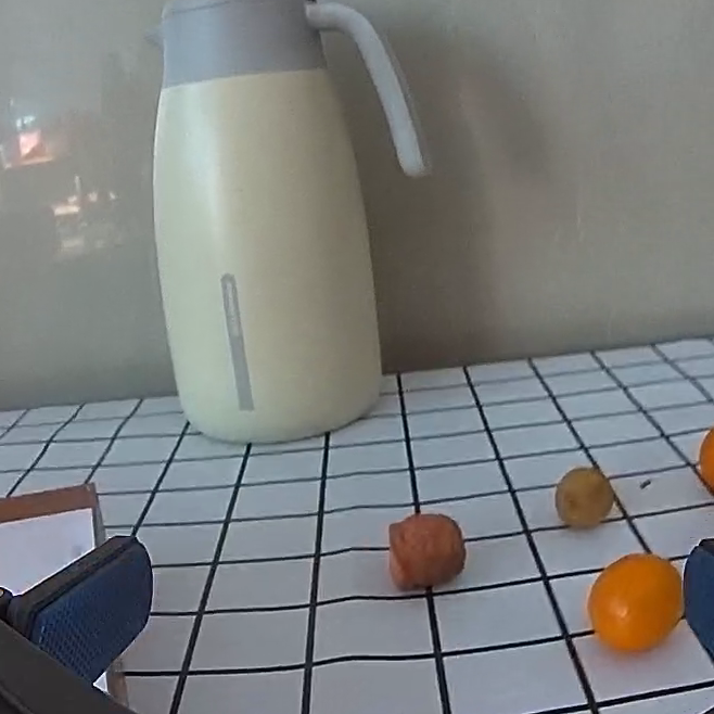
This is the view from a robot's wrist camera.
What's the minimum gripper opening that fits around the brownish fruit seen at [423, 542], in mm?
30 mm.

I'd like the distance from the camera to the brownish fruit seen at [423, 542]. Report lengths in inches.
12.3 in.

